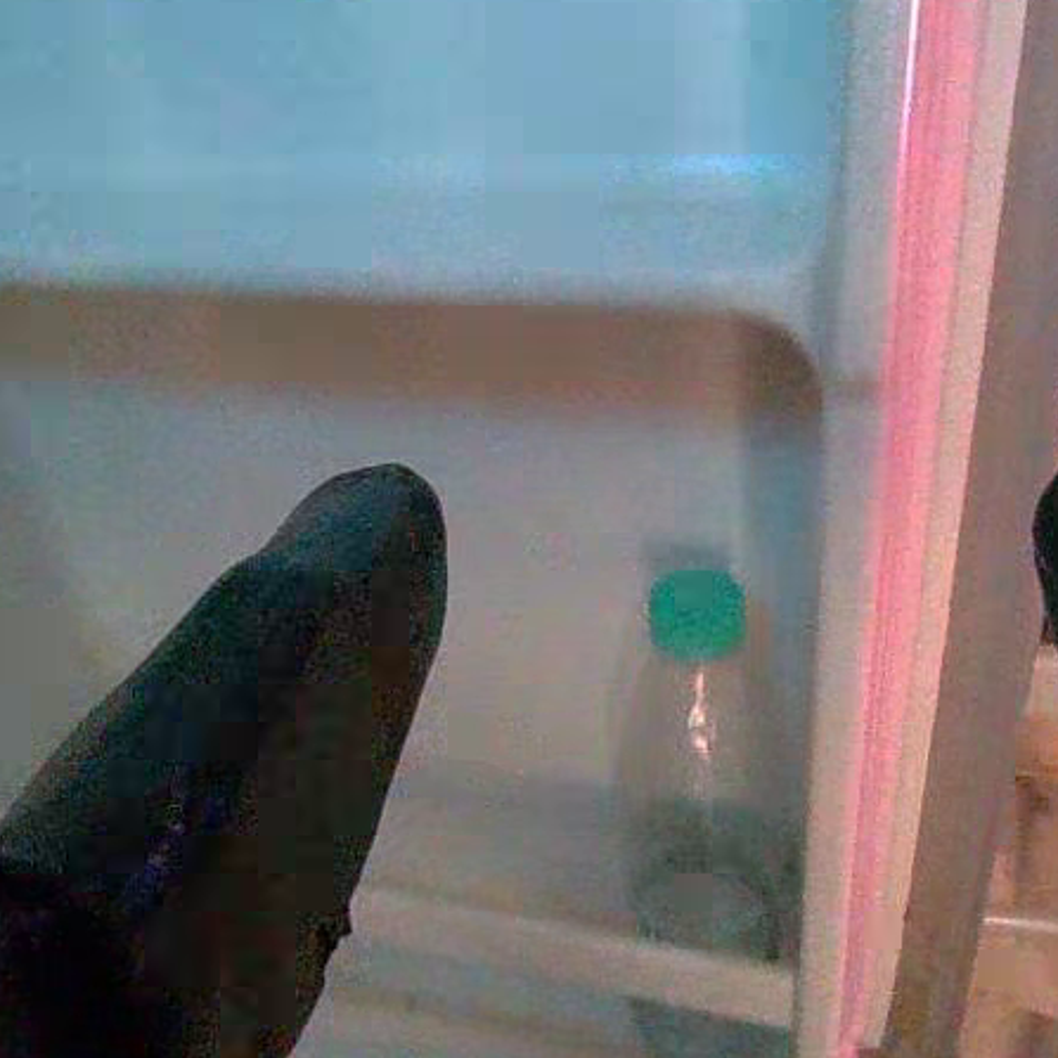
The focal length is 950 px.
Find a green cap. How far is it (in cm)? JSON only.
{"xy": [699, 623], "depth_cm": 26.8}
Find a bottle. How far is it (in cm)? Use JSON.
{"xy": [708, 855], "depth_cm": 32.4}
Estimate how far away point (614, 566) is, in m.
0.293
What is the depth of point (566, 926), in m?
0.286
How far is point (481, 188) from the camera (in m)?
0.226
